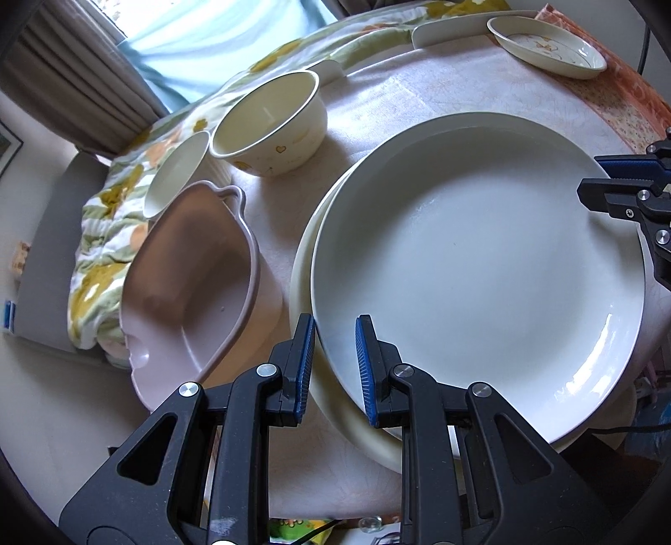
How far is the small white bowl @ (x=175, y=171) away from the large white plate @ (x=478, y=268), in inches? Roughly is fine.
about 13in
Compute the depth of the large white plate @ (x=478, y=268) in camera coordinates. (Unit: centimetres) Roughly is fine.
about 13cm
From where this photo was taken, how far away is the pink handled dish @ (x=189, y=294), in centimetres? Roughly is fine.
about 22cm
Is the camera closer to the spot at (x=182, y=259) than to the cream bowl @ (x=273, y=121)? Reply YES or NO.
YES
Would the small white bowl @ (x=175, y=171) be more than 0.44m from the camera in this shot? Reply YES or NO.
NO
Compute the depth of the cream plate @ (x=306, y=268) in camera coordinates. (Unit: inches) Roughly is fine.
about 5in
